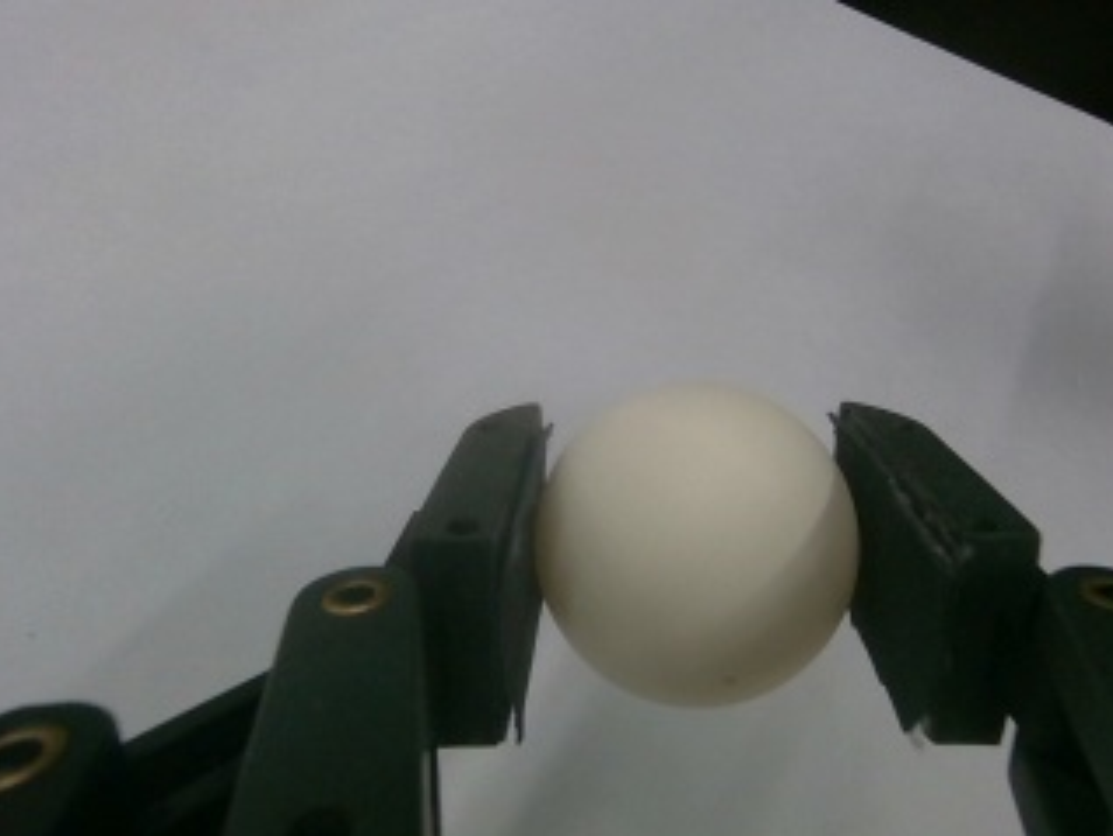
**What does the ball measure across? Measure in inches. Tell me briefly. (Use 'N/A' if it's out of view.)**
The ball is roughly 1.3 in across.

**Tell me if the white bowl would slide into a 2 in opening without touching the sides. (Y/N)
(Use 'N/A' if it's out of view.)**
N/A

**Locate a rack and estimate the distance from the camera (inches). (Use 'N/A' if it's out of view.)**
N/A

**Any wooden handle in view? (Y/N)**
N

